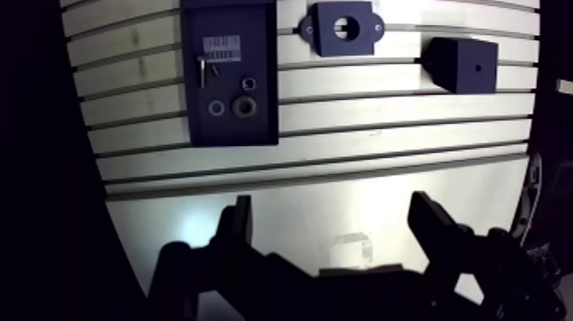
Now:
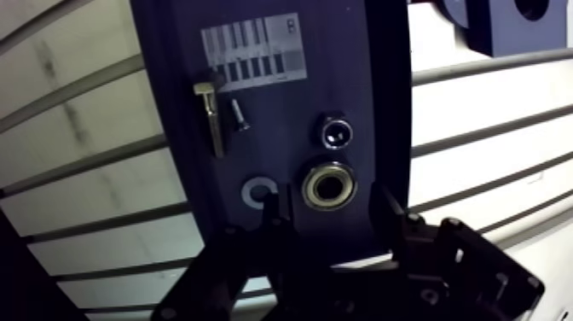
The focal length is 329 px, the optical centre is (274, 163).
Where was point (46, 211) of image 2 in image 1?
[110, 109]
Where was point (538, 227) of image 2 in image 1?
[388, 170]
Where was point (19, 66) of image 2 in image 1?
[120, 36]
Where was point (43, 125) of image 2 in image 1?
[125, 65]
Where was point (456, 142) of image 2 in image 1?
[314, 100]
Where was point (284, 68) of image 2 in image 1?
[232, 56]
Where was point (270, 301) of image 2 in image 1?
[215, 180]
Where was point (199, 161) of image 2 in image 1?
[193, 88]
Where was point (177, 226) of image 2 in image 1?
[176, 124]
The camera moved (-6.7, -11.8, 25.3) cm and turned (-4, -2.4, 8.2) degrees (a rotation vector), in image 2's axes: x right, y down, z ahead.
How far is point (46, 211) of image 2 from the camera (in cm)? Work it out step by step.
Same point in image 1: (110, 109)
Lens distortion: too large to triangulate
Depth ≈ 21.2 cm
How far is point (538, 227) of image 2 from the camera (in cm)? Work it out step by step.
Same point in image 1: (388, 170)
Lens distortion: too large to triangulate
Depth ≈ 25.0 cm
